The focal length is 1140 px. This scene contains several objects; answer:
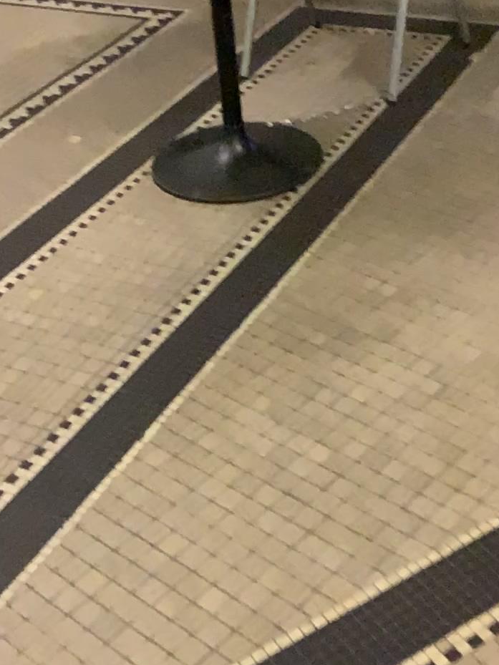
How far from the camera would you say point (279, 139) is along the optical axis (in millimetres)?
2942

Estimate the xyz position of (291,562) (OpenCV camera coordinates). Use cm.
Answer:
(6, 35, 173)

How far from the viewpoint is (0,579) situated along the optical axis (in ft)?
5.75

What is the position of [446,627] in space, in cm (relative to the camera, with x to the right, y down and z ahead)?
(28, 42, 160)

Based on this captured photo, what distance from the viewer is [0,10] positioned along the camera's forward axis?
404 centimetres

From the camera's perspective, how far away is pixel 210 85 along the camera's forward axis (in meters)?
3.27

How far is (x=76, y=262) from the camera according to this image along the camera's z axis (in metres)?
2.53

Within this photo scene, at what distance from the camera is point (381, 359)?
214 cm

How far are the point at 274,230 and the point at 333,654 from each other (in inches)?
48.0

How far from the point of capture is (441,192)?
105 inches

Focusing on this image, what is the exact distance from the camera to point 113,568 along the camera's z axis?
1.75 m

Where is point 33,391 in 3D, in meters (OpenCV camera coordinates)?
(-0.41, 0.11, 2.15)

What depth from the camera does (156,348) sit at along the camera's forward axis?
2.23 m
